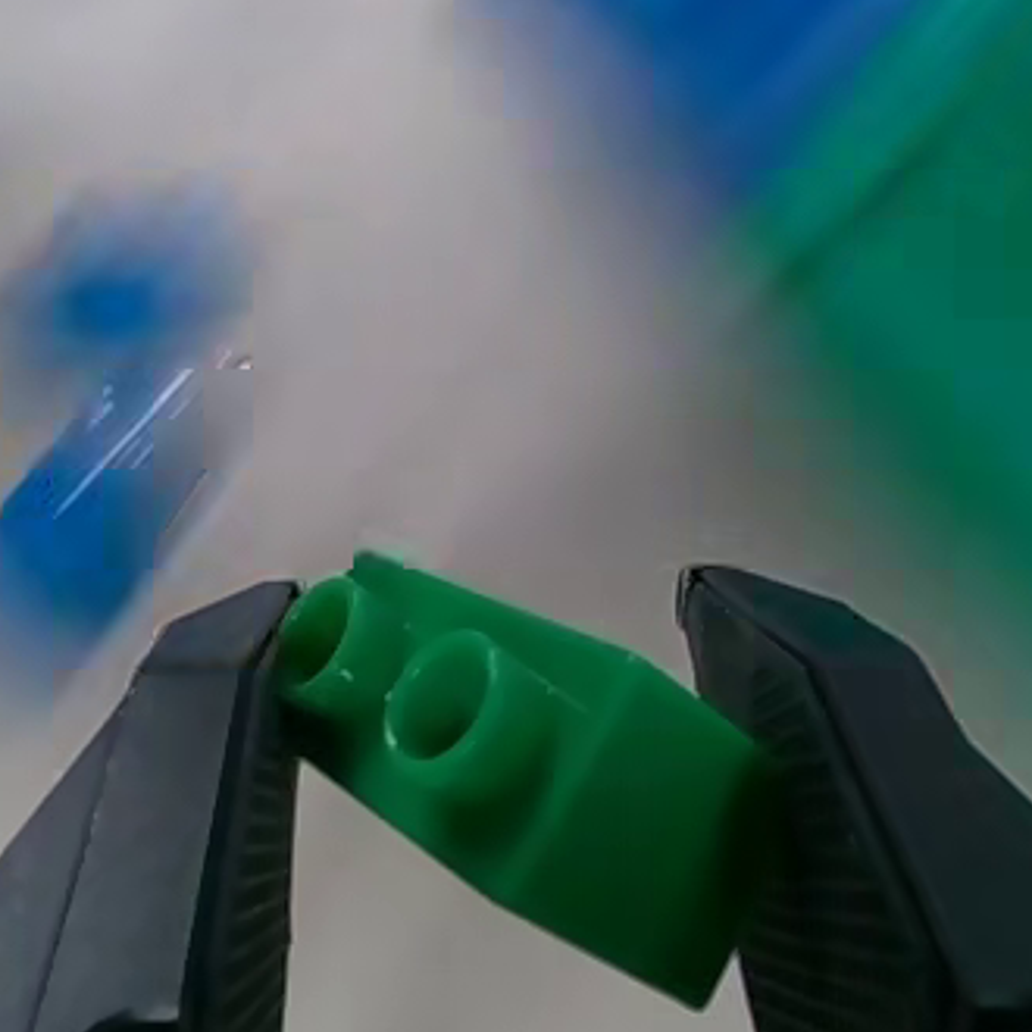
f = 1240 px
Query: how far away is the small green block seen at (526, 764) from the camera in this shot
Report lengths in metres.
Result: That's 0.073 metres.
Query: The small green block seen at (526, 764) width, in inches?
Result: The small green block seen at (526, 764): about 0.7 inches.
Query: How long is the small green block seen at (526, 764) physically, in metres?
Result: That's around 0.037 metres.
